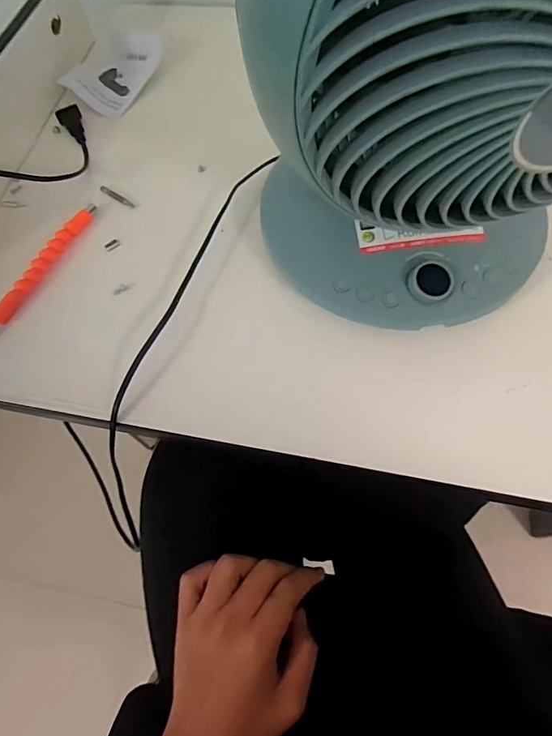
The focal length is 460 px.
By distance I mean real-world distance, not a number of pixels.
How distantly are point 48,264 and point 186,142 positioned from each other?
0.668 feet

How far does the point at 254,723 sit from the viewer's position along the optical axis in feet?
1.095

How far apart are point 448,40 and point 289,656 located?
0.386 m

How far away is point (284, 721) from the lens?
34.2 centimetres

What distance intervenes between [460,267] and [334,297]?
0.328ft

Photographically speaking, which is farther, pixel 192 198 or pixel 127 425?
pixel 192 198

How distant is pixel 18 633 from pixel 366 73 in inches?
70.45

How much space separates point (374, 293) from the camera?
361mm

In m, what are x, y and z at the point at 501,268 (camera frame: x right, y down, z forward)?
(0.178, -0.081, 0.364)

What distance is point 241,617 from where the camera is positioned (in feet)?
1.144

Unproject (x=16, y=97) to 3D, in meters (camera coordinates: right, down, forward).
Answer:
(-0.321, -0.334, 0.512)

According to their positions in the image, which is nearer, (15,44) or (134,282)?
(134,282)

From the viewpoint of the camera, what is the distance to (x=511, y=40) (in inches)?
5.93

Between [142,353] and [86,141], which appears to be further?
[86,141]

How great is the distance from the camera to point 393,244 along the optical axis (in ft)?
1.196

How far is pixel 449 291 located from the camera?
0.353 meters

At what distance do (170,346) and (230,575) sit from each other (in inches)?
7.27

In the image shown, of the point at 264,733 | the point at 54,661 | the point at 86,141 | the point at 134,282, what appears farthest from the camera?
the point at 54,661

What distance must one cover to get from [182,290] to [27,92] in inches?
15.37

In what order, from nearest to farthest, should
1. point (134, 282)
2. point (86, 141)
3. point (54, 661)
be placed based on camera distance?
point (134, 282) → point (86, 141) → point (54, 661)

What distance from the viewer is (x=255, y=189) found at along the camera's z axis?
0.429 m

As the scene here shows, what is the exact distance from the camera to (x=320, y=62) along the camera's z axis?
17.0 centimetres

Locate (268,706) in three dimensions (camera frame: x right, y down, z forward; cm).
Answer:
(-0.6, 22.8, 34.0)
